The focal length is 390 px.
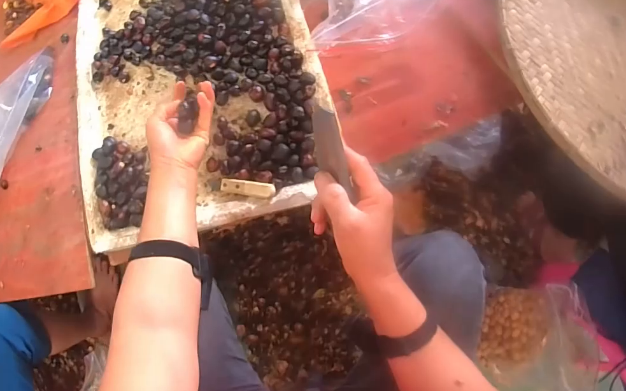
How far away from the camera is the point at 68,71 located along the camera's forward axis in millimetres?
664

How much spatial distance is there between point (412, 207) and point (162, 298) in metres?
0.720

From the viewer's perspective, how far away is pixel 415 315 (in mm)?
376

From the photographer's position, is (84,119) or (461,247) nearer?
(461,247)

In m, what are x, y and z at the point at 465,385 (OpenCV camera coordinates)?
(0.170, 0.205, 0.366)

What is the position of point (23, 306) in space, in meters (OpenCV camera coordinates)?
(-0.930, 0.386, 0.988)

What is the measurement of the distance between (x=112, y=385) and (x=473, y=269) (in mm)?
403

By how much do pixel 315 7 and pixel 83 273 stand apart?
2.045 ft

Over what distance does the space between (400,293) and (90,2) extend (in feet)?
2.717

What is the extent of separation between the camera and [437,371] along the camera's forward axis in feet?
1.225

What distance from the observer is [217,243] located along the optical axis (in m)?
0.985

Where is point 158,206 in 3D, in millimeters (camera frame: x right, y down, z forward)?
(-181, 15, 437)

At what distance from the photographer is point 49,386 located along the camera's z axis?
1014 millimetres

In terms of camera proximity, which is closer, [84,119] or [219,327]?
[219,327]

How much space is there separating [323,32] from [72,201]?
526mm

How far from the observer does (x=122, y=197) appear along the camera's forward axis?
0.579m

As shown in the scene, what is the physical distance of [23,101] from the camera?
55.8 cm

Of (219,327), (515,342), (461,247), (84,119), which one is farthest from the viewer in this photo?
(515,342)

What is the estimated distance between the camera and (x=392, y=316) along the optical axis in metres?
0.377

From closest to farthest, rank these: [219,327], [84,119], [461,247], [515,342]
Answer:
[461,247], [219,327], [84,119], [515,342]

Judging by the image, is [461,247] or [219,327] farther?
[219,327]

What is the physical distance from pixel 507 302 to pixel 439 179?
0.339m

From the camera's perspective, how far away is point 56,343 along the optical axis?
102.7cm
